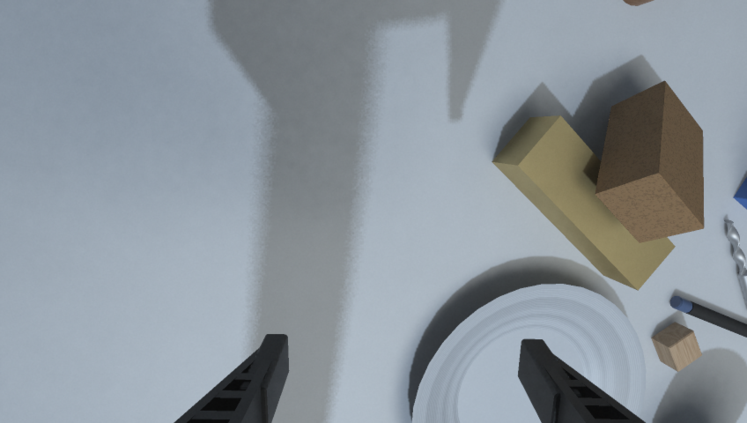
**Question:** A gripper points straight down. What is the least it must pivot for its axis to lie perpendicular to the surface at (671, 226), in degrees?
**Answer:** 55

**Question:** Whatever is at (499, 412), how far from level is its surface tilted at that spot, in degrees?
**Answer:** 0

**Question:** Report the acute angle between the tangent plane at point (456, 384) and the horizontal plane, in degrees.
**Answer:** 24

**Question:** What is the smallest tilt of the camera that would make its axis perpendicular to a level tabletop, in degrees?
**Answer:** 16

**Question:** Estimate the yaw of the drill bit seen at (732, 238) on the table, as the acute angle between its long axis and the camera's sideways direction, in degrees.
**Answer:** 63

